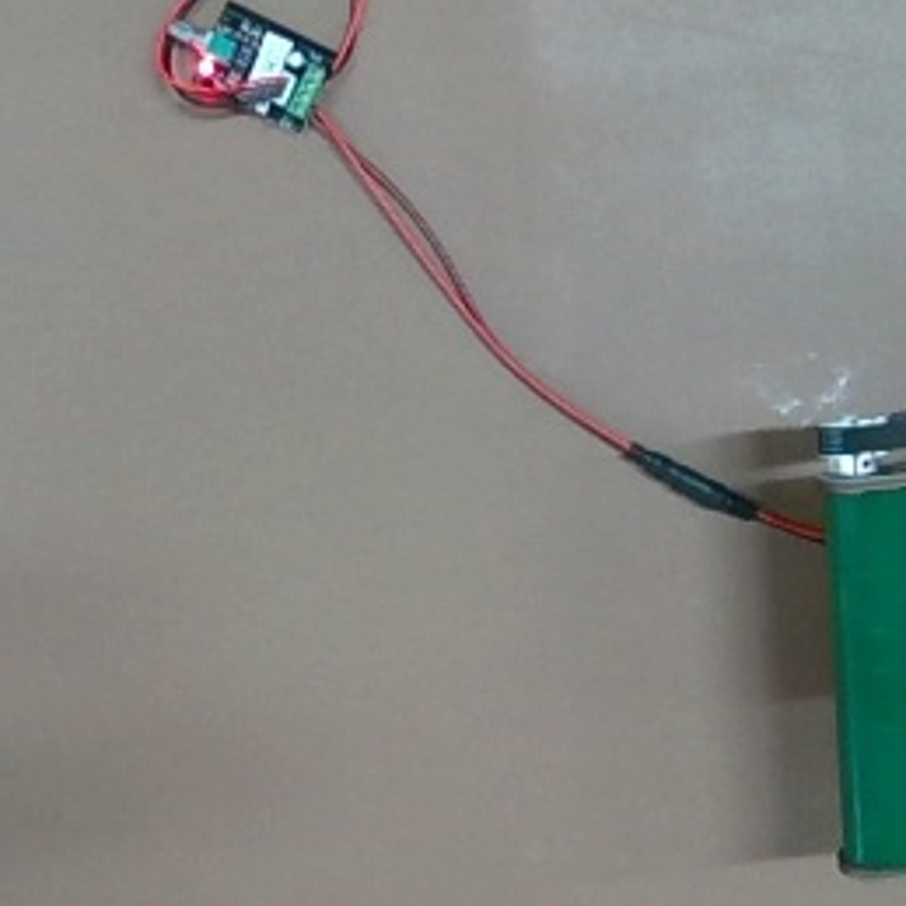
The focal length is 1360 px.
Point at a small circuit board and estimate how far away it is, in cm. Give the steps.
Pixel: (267, 57)
Opposite edges: (207, 38), (319, 95)
Size in pixels = √((319 - 207)² + (95 - 38)²) = 126 px
Physical size ≈ 5.0 cm
Depth = focal length × physical size / size in pixels = 1360 × 5.0 / 126 = 54.0 cm
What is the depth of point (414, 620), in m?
0.582
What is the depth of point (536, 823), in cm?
59.4
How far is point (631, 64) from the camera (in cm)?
54.6
